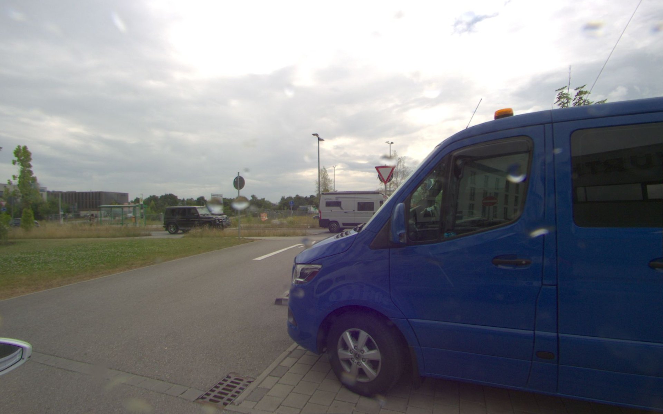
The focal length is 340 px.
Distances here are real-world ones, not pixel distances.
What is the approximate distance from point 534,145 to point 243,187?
13896 millimetres

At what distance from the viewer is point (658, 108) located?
214 centimetres

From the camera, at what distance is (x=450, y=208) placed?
2.61 m

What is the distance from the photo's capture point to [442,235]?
8.47 feet

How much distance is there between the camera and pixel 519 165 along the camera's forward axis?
8.02ft

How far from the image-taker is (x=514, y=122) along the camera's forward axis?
2.47 meters

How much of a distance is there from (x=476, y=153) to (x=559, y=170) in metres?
0.55

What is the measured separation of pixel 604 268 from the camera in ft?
7.13

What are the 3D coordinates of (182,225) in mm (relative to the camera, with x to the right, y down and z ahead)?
(-10889, 856, 24774)

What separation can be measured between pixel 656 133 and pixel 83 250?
542 inches

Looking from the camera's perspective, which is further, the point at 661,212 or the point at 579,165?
the point at 661,212

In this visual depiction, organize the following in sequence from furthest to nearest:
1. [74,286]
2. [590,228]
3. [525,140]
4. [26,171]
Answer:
[26,171]
[74,286]
[525,140]
[590,228]

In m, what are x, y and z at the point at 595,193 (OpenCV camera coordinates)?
(1.67, -0.12, 2.15)

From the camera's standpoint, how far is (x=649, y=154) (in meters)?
2.14

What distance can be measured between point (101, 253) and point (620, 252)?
489 inches

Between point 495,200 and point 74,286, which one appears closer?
point 495,200

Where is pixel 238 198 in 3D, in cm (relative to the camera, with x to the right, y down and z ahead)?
(-413, -61, 1504)

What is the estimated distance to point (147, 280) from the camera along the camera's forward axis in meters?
7.15

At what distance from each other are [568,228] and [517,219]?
12.2 inches

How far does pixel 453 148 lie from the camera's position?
2614mm

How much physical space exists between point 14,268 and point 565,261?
1073 centimetres

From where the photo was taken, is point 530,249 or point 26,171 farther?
point 26,171

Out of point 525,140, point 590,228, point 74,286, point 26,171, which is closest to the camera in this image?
point 590,228
